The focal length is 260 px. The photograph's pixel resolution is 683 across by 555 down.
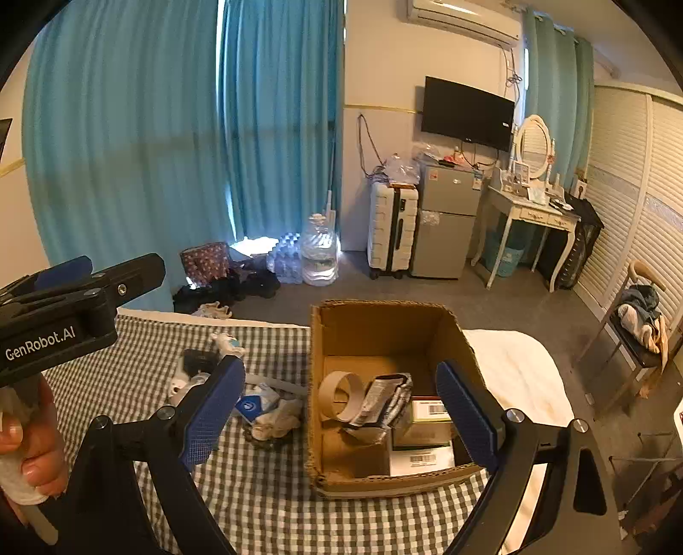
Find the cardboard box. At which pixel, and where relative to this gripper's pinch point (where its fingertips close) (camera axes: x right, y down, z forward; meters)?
[384,333], offset (0.075, 0.047, 0.327)

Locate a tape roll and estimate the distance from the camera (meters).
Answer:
[342,395], 0.419 meters

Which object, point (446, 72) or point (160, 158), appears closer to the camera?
point (160, 158)

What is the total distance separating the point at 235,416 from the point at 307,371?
0.162 metres

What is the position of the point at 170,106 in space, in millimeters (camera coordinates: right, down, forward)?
(-992, -1046, 1015)

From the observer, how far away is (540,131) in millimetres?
1338

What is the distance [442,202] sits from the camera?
1499 mm

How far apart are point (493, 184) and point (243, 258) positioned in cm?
197.5

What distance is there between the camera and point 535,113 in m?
1.284

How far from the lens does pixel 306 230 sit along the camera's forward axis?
62.87 inches

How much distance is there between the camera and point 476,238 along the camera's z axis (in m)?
1.970

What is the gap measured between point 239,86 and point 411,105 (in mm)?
1288

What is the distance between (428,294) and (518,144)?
137.4 cm

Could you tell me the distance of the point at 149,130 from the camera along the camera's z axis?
36.26 inches

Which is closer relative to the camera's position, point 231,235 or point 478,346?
point 478,346

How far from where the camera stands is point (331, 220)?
1.947 metres

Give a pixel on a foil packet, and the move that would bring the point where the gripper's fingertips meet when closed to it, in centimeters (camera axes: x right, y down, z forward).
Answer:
(380, 406), offset (5.8, 14.5, 23.9)

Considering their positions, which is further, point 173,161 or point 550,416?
point 173,161

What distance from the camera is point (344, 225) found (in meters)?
2.045

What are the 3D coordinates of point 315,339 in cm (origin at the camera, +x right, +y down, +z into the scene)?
(-3.7, 7.6, 37.2)
